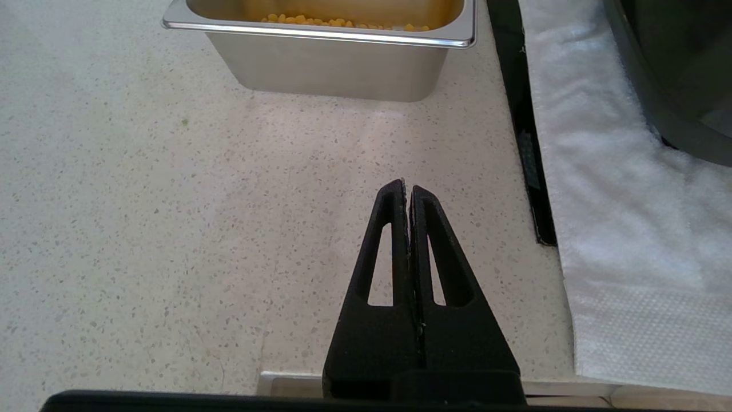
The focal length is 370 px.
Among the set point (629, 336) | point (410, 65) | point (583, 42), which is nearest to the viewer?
point (629, 336)

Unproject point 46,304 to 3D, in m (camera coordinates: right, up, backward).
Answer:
(-0.243, -0.070, -0.277)

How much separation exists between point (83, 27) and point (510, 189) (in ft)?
1.675

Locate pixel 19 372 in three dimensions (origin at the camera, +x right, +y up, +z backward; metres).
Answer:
(-0.242, -0.112, -0.256)

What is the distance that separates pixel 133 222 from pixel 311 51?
0.672 ft

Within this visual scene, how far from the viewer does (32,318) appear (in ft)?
0.896

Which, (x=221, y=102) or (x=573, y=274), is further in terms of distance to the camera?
(x=221, y=102)

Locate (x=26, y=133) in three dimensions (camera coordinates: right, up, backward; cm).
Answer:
(-33.3, 7.6, -35.8)

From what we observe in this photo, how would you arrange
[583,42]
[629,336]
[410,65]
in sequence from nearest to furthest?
[629,336]
[410,65]
[583,42]

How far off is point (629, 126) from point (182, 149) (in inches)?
15.99

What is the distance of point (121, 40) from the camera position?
0.418 m

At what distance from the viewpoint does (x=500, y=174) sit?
0.318m

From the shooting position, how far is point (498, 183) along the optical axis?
0.314m

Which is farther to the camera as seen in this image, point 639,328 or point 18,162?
point 18,162

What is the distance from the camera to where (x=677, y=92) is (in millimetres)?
268

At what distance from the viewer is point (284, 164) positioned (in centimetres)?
32.9

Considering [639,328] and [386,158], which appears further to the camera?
[386,158]

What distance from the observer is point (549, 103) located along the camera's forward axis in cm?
34.8

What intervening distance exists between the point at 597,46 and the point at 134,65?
1.600 feet

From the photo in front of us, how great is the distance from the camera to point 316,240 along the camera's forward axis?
294mm

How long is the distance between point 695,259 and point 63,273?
18.99 inches

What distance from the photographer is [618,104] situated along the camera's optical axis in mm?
342

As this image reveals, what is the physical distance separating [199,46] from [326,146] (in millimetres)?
207
